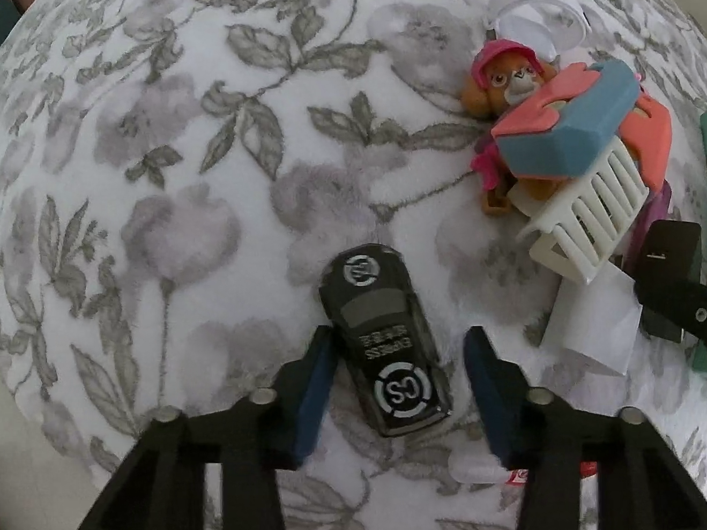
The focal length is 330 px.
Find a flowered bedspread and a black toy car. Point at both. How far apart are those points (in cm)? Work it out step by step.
Flowered bedspread: at (224, 103), depth ≈ 13.7 cm
Black toy car: at (367, 292), depth ≈ 10.9 cm
Difference across the image ≈ 11.6 cm
Depth difference = 13.7 − 10.9 = 2.8 cm
Total distance = √(difference across the image² + depth difference²) = √(11.6² + 2.8²) = 11.9 cm
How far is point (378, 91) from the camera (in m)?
0.147
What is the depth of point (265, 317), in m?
0.123
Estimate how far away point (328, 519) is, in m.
0.109
